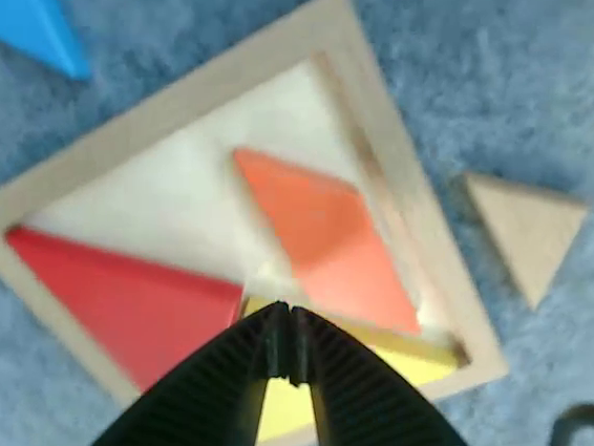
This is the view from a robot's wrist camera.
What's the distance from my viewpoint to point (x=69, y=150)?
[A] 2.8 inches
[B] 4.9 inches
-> B
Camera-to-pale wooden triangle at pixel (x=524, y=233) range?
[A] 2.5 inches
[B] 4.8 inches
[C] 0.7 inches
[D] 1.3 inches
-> B
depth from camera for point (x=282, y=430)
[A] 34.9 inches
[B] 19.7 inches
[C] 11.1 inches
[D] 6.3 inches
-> D
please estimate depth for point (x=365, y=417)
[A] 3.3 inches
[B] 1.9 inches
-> A
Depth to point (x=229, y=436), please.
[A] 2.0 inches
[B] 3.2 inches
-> B
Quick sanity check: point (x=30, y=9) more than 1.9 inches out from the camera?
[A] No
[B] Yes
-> B
